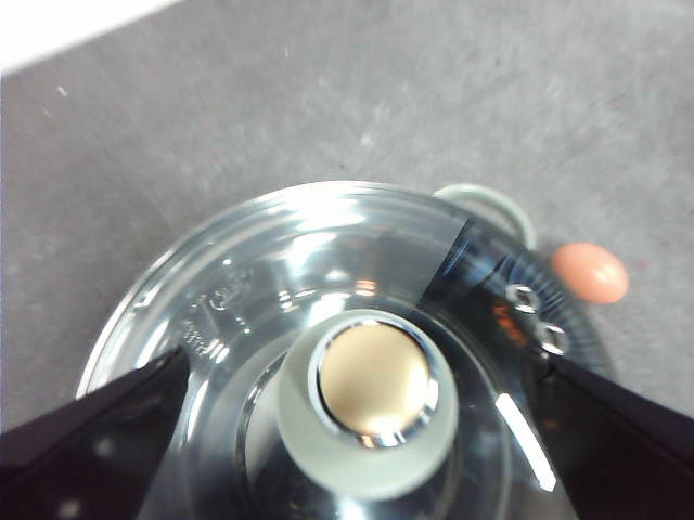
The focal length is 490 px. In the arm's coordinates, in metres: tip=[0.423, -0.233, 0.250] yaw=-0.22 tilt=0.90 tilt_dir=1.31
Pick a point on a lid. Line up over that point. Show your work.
Lid: at (272, 282)
Spot straight below the gripper: (349, 401)
Error right in the picture ≈ -0.041 m
Error up in the picture ≈ 0.091 m
Picture right, in the arm's axes = (cos(yaw), sin(yaw)) = (cos(-0.22), sin(-0.22)) = (0.976, -0.218)
Picture up, in the arm's axes = (-sin(yaw), cos(yaw)) = (0.218, 0.976)
Move = error right × picture right + error up × picture up = -0.041 × (0.976, -0.218) + 0.091 × (0.218, 0.976) = (-0.020, 0.098) m
Goal = tip + move = (0.423, -0.233) + (-0.020, 0.098) = (0.403, -0.135) m
Distance to move = √((-0.020)² + 0.098²) = 0.100 m
Lined up already (within 0.02 m)? 0.100 ≥ 0.02, so no
